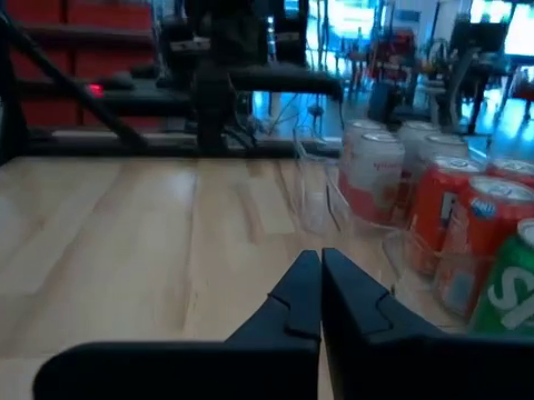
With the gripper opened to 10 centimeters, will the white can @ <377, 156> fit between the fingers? Yes
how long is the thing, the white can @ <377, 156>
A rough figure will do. Around 11 centimeters
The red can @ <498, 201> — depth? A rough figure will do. Around 30 centimeters
